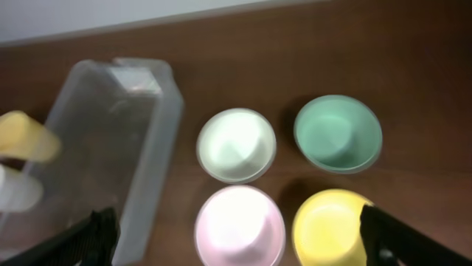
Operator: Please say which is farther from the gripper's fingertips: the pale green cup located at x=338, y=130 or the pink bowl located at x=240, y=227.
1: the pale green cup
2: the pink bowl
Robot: 1
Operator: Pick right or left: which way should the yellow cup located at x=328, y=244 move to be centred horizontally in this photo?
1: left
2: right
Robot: 1
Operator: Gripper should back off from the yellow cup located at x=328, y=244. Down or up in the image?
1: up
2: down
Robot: 1
